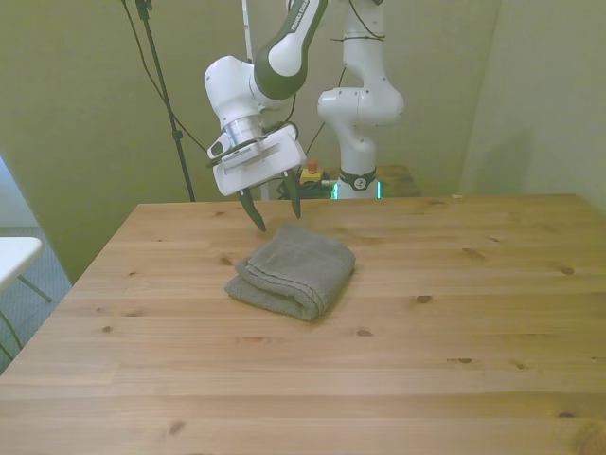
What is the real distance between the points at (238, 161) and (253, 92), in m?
0.14
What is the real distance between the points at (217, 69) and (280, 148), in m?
0.19
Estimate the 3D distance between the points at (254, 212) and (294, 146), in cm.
16.7
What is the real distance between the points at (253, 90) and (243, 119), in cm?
6.5
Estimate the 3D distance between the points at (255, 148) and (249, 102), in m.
0.09
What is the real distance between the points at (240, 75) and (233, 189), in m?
0.23
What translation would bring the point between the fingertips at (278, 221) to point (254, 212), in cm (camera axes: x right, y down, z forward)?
-5.3, -1.8, 0.2
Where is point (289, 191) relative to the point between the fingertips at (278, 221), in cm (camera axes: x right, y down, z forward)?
2.3, -6.1, -3.3
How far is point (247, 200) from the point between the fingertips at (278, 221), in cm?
8.0
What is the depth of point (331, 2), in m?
0.79
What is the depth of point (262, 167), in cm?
75.8
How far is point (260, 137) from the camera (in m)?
0.75
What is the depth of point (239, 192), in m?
0.79
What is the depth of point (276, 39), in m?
0.68
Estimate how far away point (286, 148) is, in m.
0.73
